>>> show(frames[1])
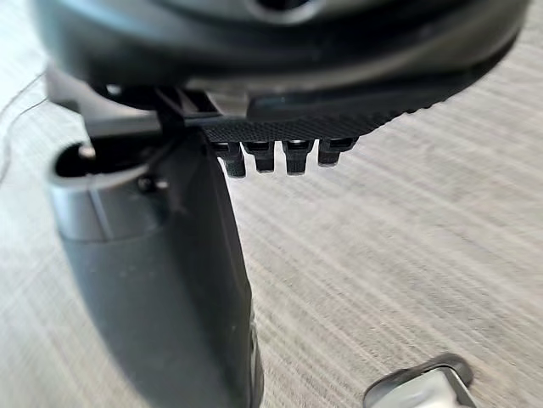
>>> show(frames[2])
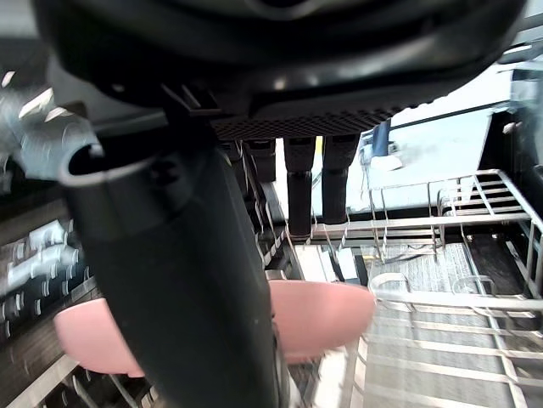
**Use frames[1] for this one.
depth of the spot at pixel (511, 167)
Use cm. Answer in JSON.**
{"estimate_cm": 61.5}

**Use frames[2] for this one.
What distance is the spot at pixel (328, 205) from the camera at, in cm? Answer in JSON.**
{"estimate_cm": 17.1}

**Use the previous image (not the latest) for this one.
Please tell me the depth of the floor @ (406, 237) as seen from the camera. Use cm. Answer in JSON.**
{"estimate_cm": 60.0}

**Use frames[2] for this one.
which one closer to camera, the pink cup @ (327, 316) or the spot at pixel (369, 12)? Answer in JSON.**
{"estimate": "spot at pixel (369, 12)"}

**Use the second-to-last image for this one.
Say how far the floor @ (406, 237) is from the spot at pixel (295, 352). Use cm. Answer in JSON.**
{"estimate_cm": 36.3}

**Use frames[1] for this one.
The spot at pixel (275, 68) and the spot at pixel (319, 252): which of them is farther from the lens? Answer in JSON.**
{"estimate": "spot at pixel (319, 252)"}

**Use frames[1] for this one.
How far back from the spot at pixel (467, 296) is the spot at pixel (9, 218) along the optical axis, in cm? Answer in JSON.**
{"estimate_cm": 32.6}

